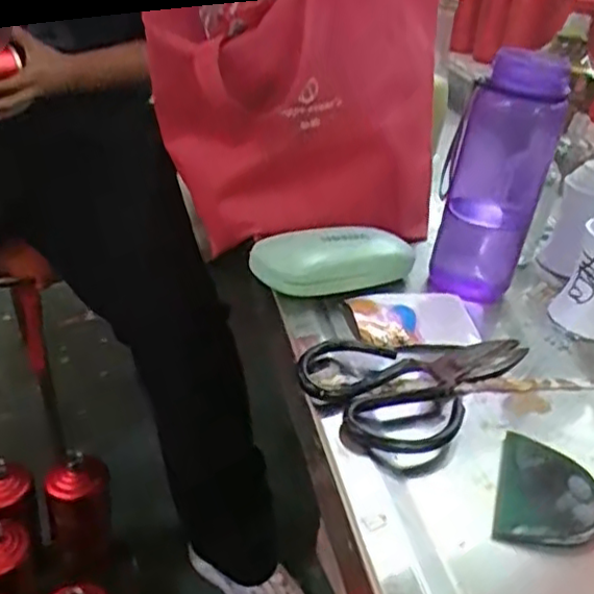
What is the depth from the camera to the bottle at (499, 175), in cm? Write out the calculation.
Edge pixels: (539, 51), (455, 295)
Physical size parallel to the image plane ≈ 20.8 cm
Size in pixels = √((539 − 455)² + (295 − 51)²) = 258 px
Focal length ≈ 700 px
Distance from the camera = focal length × physical size ÷ size in pixels = 700 × 20.8 ÷ 258 = 56.4 cm
